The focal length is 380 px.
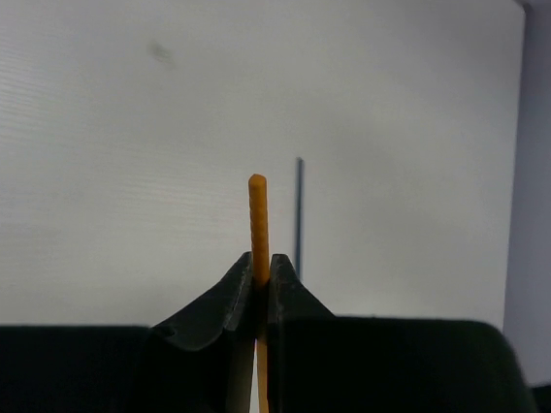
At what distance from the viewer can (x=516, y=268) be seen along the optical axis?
671 millimetres

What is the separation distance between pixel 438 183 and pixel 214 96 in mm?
337

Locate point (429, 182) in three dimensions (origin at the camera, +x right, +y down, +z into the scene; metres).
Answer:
(0.200, -0.031, 0.493)

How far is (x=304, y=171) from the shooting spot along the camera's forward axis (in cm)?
36.8

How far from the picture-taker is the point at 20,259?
0.234m

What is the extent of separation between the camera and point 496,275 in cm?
61.7

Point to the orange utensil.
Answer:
(258,217)

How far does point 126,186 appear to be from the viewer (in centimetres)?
27.1

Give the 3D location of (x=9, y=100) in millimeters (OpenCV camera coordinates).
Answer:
(-161, -64, 230)

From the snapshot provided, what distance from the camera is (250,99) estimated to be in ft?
1.084

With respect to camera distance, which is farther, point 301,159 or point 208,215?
point 301,159

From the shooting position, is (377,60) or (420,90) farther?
(420,90)

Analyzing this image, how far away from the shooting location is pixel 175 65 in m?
0.290

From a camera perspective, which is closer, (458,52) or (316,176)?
(316,176)

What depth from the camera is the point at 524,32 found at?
676mm

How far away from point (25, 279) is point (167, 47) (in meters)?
0.189

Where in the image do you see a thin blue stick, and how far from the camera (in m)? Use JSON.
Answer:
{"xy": [299, 213], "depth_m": 0.366}

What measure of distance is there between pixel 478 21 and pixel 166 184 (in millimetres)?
528

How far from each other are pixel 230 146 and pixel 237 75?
6.1cm

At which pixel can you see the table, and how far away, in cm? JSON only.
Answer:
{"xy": [116, 125], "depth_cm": 26.6}
